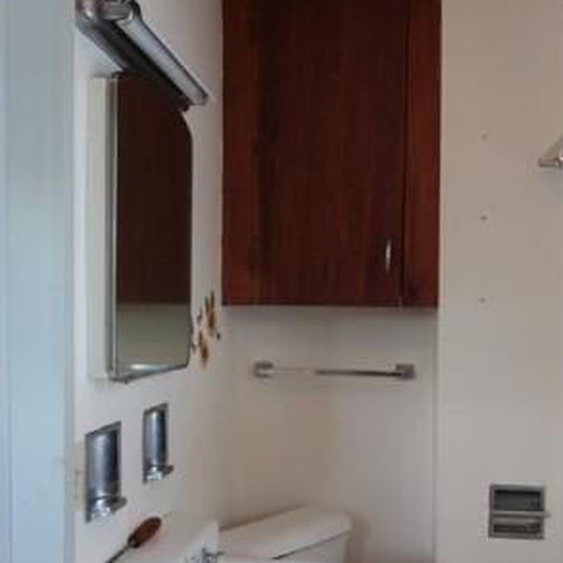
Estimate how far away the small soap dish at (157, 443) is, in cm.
136.6
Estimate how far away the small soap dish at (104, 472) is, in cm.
109.8
